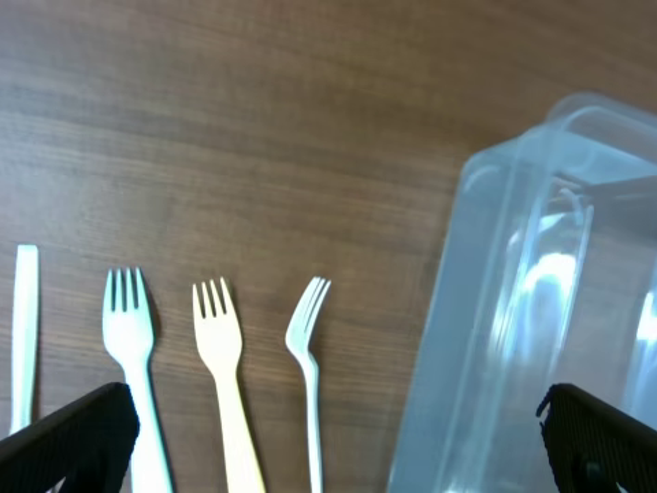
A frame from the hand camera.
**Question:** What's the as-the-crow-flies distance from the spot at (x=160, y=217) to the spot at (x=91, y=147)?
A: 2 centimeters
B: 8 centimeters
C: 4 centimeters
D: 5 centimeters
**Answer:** D

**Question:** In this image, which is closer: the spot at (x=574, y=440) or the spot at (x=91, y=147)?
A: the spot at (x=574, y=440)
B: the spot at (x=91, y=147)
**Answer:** A

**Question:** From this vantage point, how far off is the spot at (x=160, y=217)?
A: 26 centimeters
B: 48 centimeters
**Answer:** A

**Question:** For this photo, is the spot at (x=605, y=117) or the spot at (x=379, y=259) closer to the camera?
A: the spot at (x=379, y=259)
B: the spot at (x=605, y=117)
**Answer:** B

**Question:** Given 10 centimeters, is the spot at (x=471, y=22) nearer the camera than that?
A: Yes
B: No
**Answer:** B

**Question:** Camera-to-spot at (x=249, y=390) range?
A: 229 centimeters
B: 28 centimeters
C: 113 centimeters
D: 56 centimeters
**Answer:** B

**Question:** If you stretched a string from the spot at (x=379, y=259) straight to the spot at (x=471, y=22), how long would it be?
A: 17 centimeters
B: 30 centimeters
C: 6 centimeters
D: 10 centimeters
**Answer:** A

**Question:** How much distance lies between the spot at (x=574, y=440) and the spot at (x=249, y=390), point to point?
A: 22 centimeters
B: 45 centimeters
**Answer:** A

